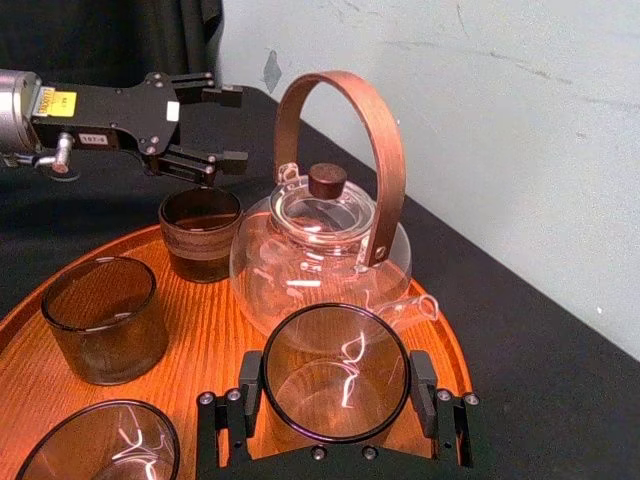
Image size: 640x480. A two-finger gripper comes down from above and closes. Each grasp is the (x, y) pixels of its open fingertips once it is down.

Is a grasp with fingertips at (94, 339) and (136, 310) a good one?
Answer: No

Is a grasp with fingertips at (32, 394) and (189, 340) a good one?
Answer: No

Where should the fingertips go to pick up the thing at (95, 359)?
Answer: [[36, 348], [176, 299]]

